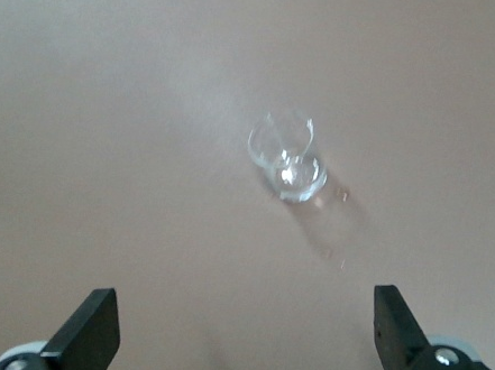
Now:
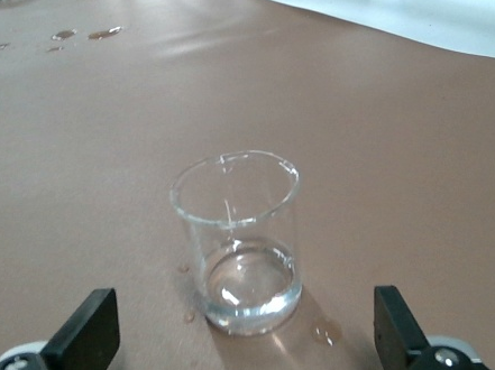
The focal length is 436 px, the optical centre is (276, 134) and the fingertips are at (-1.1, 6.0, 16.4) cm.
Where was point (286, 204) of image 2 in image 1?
[311, 146]
